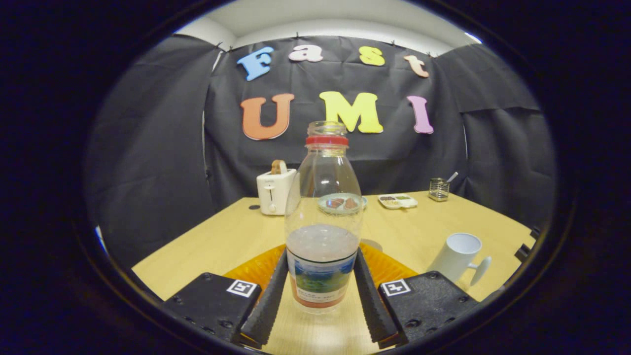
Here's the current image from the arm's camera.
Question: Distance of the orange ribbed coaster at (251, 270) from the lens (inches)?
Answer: 3.6 in

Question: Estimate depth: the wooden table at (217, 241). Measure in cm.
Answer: 36.6 cm

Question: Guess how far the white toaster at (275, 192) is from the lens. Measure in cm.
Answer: 54.6 cm

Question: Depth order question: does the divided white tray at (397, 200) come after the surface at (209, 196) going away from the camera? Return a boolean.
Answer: false

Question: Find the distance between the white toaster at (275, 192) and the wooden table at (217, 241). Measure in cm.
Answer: 27.8 cm

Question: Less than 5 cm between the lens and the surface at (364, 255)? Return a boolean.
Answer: false

